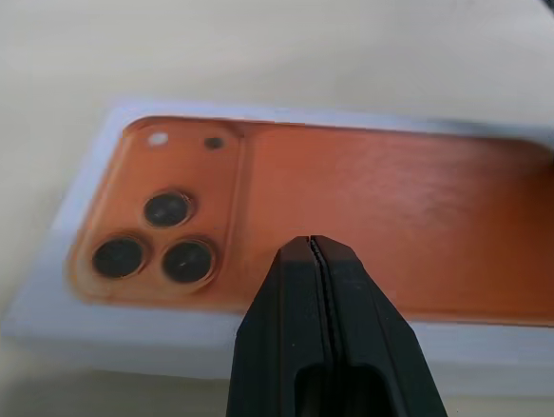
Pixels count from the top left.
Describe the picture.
A dark gripper points toward a white box showing the back of an orange phone with three camera lenses, on a pale surface.
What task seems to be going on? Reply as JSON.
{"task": "moving the gripper toward a phone box"}
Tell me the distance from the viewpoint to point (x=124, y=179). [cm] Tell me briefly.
Estimated at 12.2cm.
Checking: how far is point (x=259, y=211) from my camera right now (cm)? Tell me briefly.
Estimated at 11.5cm.
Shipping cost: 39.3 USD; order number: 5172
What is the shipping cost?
39.3 USD
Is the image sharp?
No, it's rather blurry
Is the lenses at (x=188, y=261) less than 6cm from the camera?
No
